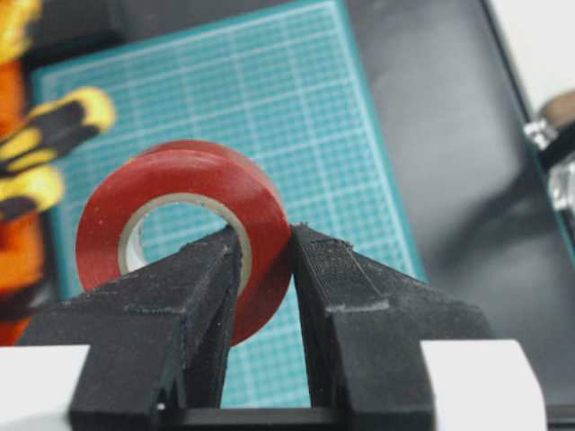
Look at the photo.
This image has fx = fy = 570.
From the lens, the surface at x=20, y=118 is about 539 millimeters away.
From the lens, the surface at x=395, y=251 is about 485 millimeters away.
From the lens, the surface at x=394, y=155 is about 509 millimeters away.
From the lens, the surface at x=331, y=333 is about 92 millimeters away.
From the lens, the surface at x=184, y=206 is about 509 millimeters away.
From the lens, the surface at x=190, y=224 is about 504 millimeters away.
